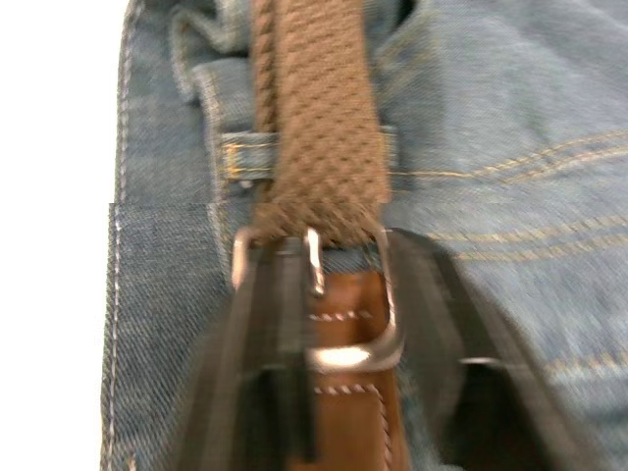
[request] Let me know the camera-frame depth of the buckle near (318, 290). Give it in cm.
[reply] It's roughly 9.4 cm from the lens.
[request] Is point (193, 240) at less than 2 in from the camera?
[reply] No.
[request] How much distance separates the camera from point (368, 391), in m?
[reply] I'd estimate 0.089 m.
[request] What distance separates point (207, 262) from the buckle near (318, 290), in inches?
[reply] About 1.3 in apart.
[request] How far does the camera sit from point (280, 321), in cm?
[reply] Its depth is about 6.8 cm.
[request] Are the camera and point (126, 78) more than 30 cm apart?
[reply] No.
